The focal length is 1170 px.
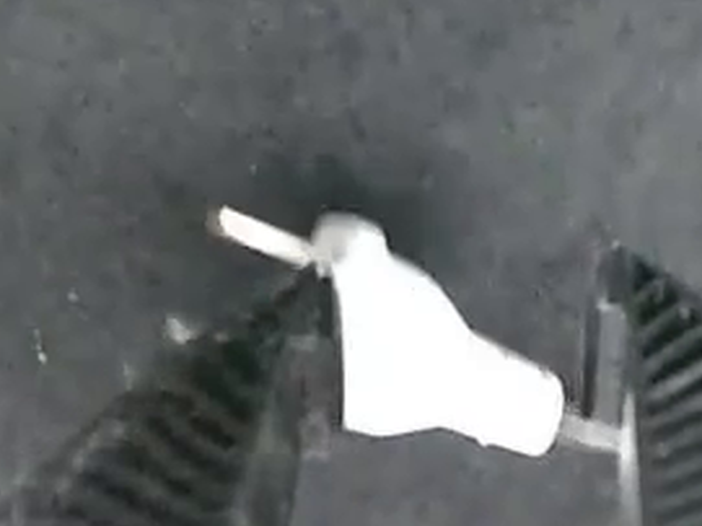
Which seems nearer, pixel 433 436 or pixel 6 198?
pixel 6 198

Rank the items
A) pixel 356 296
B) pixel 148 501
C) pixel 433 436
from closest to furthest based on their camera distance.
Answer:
pixel 148 501 < pixel 356 296 < pixel 433 436

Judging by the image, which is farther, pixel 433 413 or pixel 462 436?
pixel 462 436

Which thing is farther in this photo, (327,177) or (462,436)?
(462,436)

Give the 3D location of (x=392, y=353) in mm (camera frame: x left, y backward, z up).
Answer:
(-5, -130, -10)

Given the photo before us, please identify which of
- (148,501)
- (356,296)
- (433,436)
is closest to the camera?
(148,501)

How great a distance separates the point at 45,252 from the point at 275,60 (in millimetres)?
38

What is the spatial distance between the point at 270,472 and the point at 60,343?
0.05 meters

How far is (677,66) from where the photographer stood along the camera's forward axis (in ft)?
0.45

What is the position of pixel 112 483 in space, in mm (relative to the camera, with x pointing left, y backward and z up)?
(19, -100, -18)

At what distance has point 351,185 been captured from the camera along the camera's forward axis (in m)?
0.14

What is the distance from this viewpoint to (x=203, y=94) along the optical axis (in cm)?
13.5

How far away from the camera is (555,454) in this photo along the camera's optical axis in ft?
0.57

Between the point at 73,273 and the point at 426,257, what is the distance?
44 millimetres

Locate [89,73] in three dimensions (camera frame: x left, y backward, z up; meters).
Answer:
(0.029, -0.133, 0.021)

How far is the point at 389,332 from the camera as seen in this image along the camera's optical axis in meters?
0.13

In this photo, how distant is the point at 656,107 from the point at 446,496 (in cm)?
6.8

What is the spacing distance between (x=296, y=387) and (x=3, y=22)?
5.1cm

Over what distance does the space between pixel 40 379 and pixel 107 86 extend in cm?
4.4

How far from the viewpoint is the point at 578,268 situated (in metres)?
0.15

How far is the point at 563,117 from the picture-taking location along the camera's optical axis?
0.460ft

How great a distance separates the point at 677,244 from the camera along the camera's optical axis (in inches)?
6.01

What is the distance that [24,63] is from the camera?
13.1 centimetres
